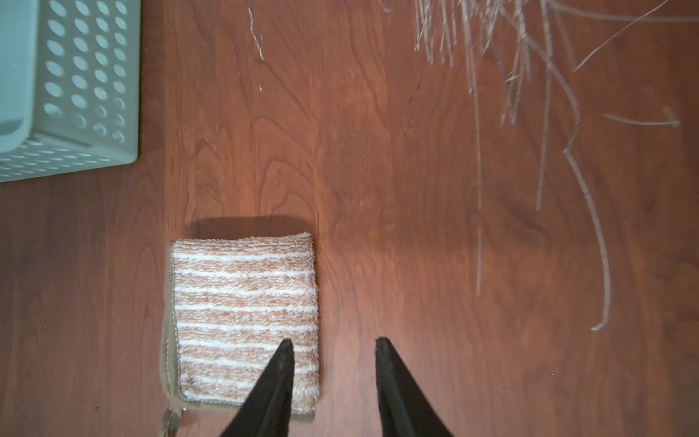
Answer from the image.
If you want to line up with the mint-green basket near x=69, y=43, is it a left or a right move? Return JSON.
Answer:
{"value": "left"}
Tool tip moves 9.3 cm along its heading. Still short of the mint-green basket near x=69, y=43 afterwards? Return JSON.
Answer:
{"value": true}
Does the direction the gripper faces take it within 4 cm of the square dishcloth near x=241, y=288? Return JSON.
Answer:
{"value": false}
